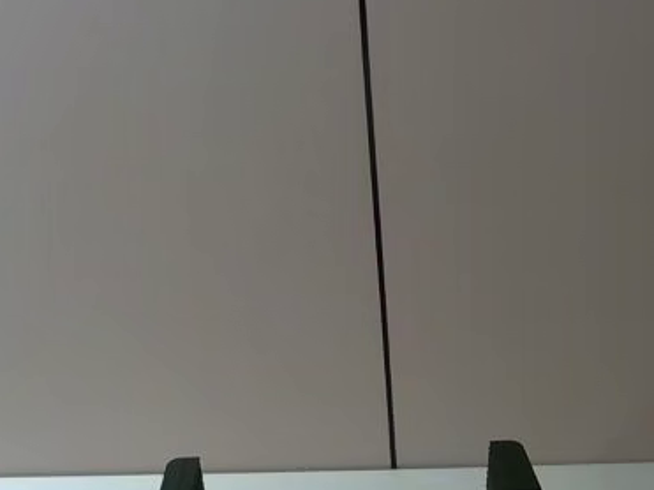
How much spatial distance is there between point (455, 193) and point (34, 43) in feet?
0.967

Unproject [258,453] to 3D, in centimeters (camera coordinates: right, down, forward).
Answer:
(-5.7, 17.2, 56.6)

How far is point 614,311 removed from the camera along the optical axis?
0.488 m

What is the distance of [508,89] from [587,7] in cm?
6.4

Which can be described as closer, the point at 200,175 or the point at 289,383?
the point at 200,175

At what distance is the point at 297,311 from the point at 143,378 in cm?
14.1

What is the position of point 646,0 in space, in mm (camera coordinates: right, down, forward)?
(188, -144, 411)

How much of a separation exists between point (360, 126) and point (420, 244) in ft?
0.303

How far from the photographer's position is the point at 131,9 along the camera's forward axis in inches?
17.47

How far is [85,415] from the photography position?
568 mm

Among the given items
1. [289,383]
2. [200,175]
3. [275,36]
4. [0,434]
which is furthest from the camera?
[0,434]

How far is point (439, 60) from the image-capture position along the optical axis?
43.7 centimetres

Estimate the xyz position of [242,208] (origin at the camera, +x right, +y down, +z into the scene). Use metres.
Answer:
(-0.059, -0.025, 0.487)

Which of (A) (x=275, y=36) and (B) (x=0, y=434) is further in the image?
(B) (x=0, y=434)

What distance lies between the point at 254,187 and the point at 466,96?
6.03 inches

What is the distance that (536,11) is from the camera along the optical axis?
420 millimetres

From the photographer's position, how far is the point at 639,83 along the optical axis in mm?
429

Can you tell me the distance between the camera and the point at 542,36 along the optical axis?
1.394 ft

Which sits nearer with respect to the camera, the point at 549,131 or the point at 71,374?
the point at 549,131

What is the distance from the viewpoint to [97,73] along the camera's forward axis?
1.512 feet

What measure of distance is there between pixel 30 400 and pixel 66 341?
2.79 inches

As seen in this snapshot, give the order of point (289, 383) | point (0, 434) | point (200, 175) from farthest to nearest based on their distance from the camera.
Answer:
point (0, 434), point (289, 383), point (200, 175)

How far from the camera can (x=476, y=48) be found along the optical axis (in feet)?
1.416
